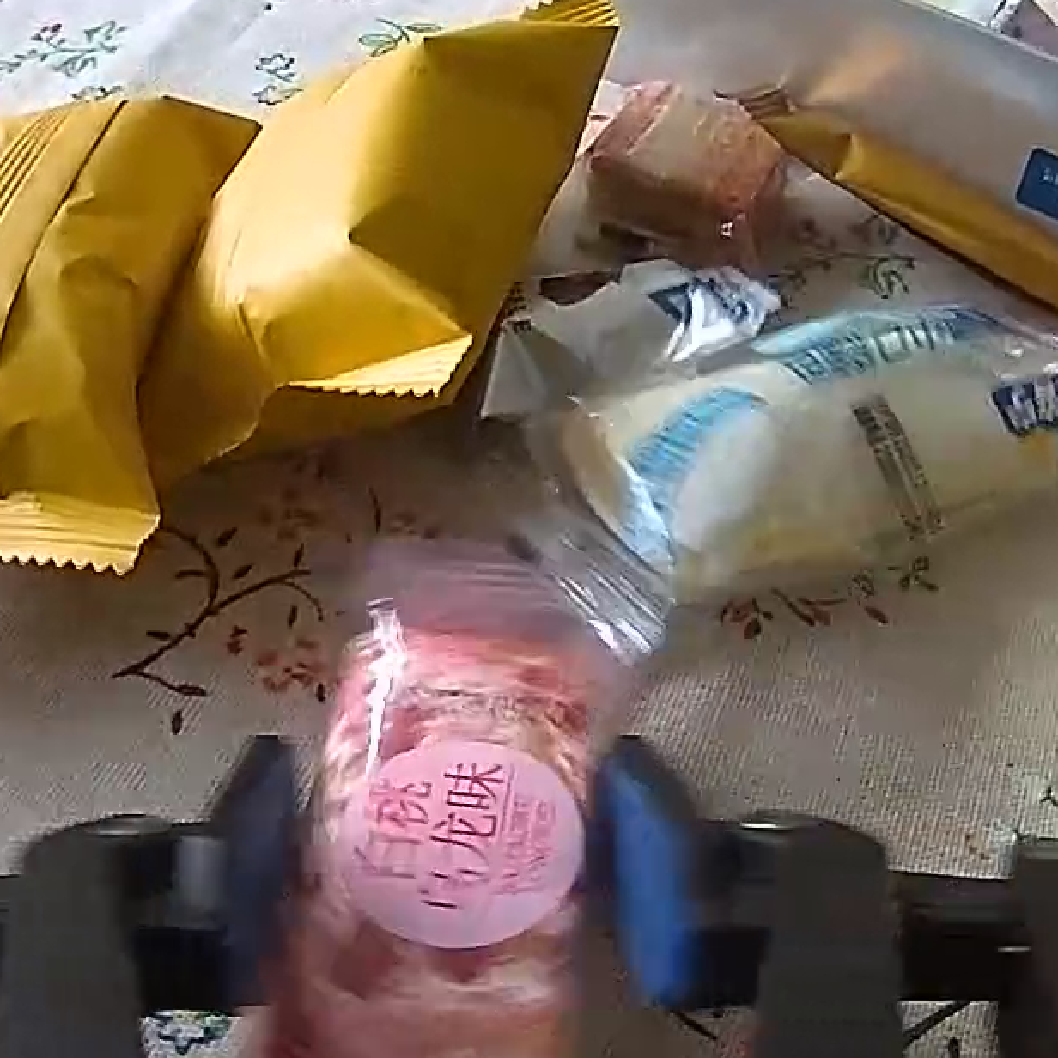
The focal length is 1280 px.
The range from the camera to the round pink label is 12.5 centimeters.
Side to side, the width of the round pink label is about 2.4 centimeters.
